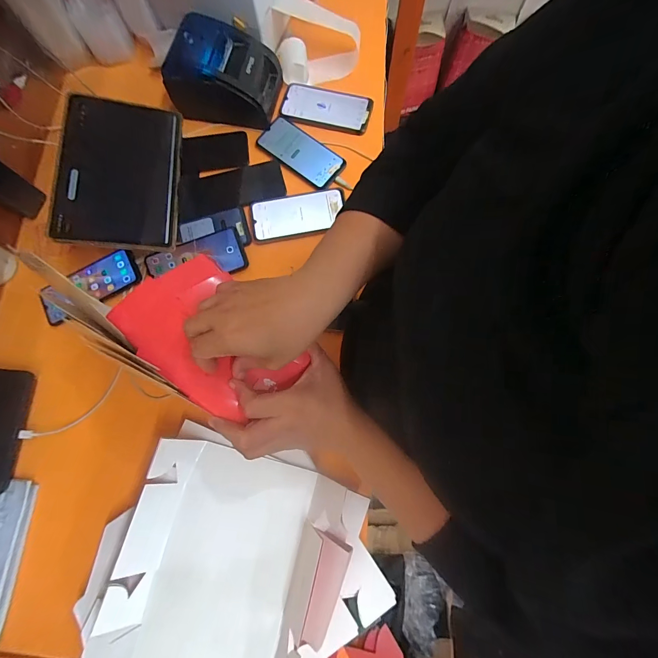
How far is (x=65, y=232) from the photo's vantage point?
0.45m

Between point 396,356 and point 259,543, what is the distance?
32.0cm

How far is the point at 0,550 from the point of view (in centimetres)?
44.6

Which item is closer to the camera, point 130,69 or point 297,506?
point 297,506

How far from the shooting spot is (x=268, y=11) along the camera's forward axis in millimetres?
603

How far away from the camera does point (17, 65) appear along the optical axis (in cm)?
60.2

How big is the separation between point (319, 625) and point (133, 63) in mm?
992

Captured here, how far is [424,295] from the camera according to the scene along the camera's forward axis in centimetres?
43.7

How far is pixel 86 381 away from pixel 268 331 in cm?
43.5

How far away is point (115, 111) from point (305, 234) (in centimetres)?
34.9

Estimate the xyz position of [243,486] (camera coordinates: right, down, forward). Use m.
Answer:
(-0.122, 0.225, 0.458)

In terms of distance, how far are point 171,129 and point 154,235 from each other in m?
0.18

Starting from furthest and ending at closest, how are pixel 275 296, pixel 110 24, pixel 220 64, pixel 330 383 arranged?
pixel 110 24 → pixel 220 64 → pixel 330 383 → pixel 275 296

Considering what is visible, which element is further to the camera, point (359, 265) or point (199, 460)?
point (199, 460)

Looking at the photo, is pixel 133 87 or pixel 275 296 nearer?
pixel 275 296

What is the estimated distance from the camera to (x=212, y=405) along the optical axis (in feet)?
1.05

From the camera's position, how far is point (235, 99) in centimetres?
55.8

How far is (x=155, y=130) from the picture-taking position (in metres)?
0.51

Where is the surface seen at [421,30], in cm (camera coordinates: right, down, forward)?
(30.0, -96.9, 103.9)

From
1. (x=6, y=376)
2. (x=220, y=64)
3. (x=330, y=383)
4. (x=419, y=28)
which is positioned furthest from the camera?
(x=419, y=28)

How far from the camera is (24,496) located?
467mm

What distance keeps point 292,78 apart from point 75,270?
1.746 feet

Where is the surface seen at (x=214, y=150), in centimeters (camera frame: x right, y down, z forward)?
(-21.7, -33.8, 60.8)
